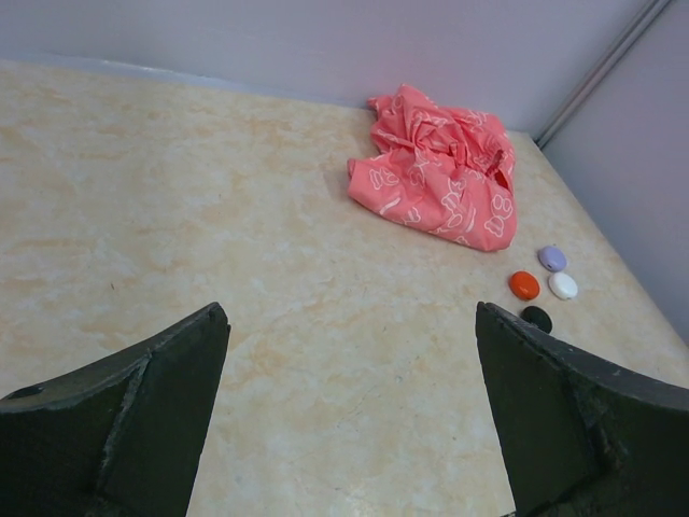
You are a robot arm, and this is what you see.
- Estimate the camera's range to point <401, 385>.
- 495 millimeters
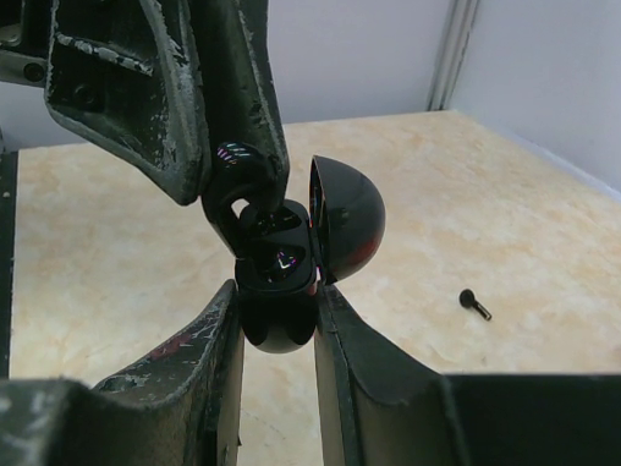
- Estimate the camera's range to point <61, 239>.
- 453 millimeters
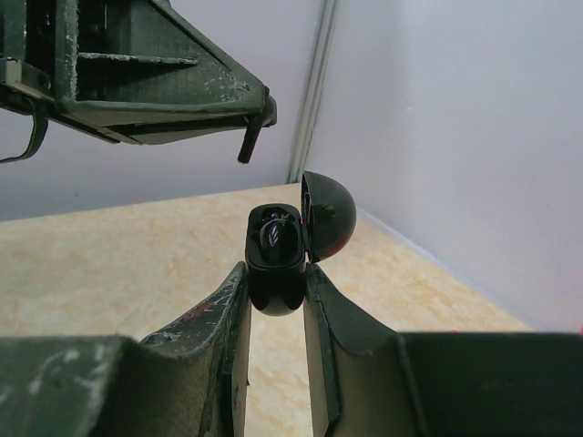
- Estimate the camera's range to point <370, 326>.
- 83 millimeters
